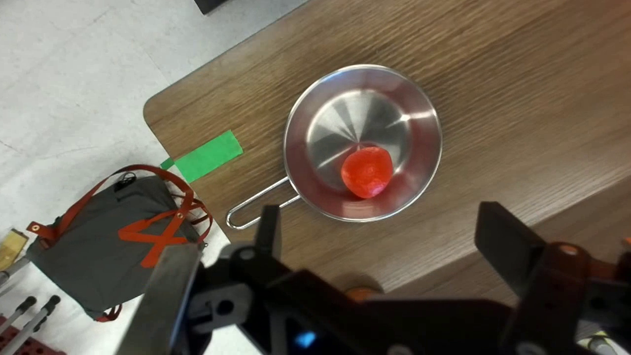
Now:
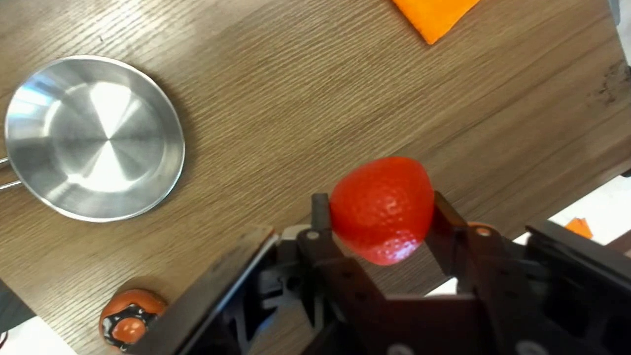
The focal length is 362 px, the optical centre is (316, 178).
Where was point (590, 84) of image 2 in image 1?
out of view
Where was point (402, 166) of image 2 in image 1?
moved
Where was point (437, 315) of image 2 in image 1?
on the gripper
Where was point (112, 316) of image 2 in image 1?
hidden
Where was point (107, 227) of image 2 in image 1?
[348, 228]
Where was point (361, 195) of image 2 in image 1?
moved
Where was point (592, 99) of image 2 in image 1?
out of view
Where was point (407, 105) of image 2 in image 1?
out of view
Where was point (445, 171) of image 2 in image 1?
out of view
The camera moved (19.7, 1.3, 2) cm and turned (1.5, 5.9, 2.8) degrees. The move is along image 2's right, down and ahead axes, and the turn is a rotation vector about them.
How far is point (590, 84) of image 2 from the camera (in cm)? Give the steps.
Same point in image 1: out of view, so can't triangulate
Depth by eye ≈ 38.8 cm
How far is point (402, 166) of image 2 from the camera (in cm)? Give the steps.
Same point in image 1: it moved, so can't triangulate
Depth by eye ≈ 15.8 cm
